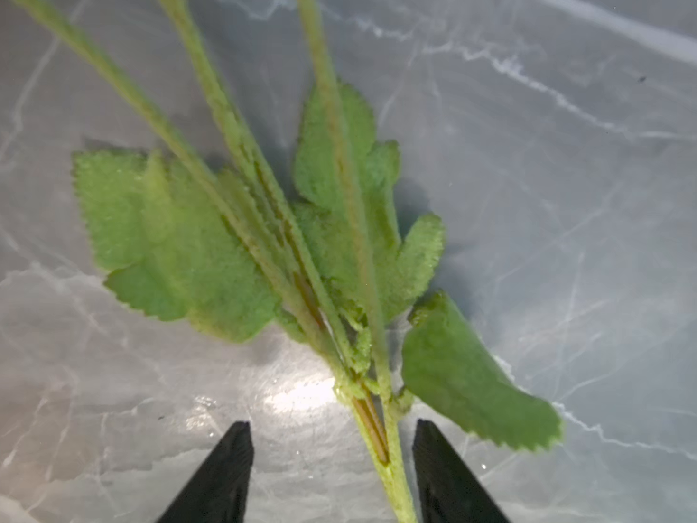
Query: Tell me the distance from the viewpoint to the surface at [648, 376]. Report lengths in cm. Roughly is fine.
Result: ~12cm.
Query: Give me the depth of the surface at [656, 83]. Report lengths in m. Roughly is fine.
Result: ~0.09m.
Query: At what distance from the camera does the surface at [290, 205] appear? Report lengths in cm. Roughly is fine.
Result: ~9cm.
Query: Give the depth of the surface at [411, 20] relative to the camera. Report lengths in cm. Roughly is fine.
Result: ~8cm.
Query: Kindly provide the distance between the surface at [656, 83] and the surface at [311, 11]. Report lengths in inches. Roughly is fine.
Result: ~4in.
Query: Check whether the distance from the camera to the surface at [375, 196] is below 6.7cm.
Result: No.
